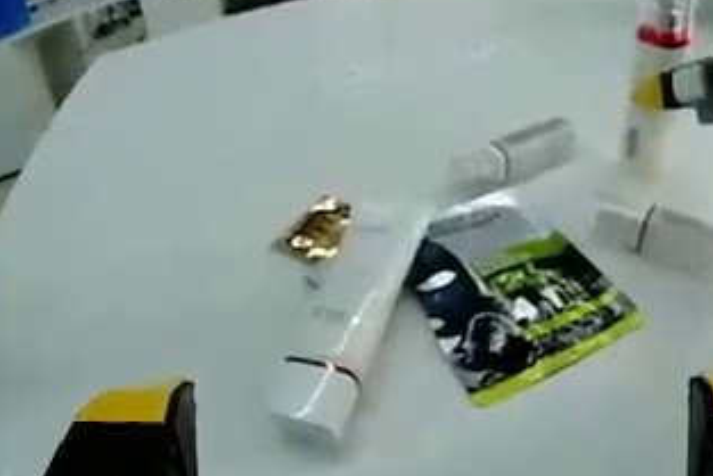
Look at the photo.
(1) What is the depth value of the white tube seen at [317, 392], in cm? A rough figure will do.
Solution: Approximately 22 cm.
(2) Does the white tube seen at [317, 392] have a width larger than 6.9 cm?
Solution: No.
